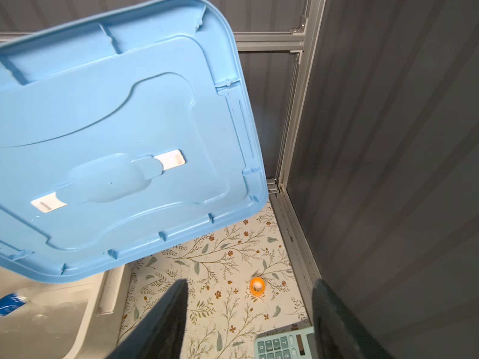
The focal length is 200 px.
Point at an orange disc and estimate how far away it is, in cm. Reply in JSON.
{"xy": [257, 283], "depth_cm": 52.9}
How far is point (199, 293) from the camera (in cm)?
51.7
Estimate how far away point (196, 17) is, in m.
0.16
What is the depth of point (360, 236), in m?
0.39
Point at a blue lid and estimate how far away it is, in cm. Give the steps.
Position in the image: (118, 161)
Edge pixels: (71, 22), (133, 260)
Span in the image = √((133 − 71)² + (260 − 22)²) = 246 px
Physical span ≈ 25.5 cm
Depth = focal length × physical span / span in the image = 200 × 25.5 / 246 = 20.7 cm
